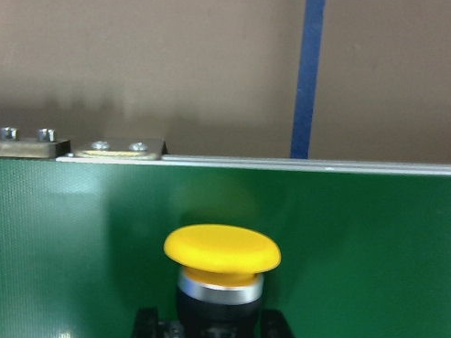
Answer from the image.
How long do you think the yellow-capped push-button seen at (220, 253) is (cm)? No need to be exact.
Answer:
I'd guess 4 cm.
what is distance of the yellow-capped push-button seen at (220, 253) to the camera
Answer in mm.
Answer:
Looks like 143 mm.
